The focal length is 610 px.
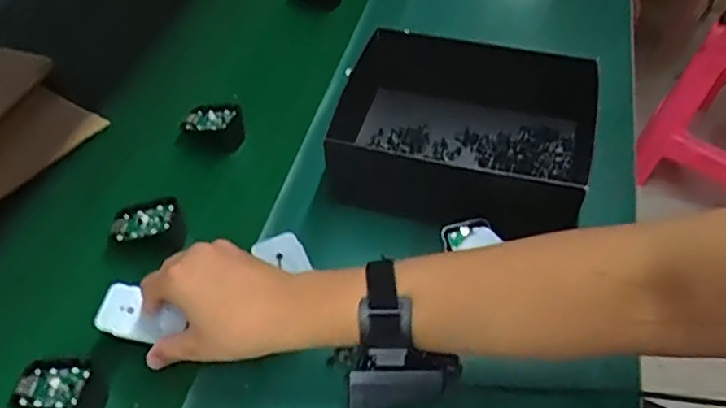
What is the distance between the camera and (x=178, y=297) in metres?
0.448

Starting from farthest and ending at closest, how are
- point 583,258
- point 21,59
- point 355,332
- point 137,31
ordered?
point 137,31 → point 21,59 → point 355,332 → point 583,258

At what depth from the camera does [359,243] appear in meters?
0.587

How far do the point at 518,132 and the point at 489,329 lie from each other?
330mm

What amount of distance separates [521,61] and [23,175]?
55.6 cm

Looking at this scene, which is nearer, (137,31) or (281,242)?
(281,242)

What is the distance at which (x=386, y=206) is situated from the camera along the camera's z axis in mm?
596

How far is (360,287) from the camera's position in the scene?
426 mm

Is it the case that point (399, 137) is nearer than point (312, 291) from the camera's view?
No

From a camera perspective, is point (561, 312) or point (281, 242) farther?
point (281, 242)

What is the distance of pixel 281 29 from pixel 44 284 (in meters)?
0.776

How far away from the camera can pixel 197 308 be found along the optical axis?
0.447 meters

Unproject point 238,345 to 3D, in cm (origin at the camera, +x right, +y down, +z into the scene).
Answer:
(-9.0, 10.2, 44.4)

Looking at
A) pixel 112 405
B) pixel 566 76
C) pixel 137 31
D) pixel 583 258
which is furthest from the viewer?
pixel 137 31

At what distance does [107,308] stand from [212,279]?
12.1cm

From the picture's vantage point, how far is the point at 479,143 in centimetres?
66.5

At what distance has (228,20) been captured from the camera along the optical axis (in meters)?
1.383

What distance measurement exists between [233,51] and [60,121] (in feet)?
2.436

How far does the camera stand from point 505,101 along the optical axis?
70.7 cm

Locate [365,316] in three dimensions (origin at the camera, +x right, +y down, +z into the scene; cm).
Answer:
(0.2, 7.6, 41.4)

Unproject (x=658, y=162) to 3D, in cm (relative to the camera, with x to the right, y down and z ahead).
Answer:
(75.1, -10.5, 156.1)

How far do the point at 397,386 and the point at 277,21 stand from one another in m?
1.040

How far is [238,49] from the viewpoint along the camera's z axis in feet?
4.562
